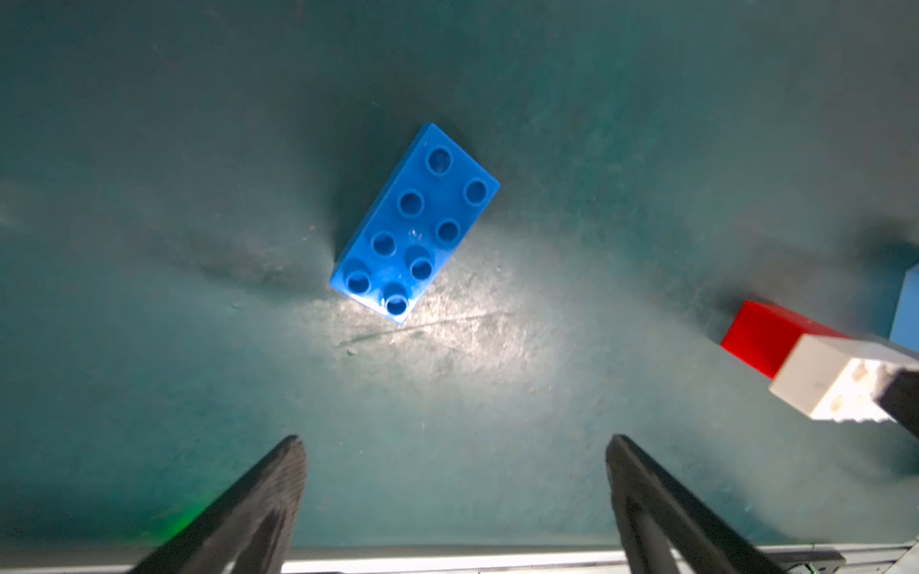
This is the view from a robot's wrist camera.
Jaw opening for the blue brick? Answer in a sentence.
The width of the blue brick is 3.1 cm.
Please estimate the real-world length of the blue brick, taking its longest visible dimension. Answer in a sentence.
The maximum extent of the blue brick is roughly 6.1 cm.
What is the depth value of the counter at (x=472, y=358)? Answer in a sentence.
The counter lies at roughly 16.1 cm from the camera.
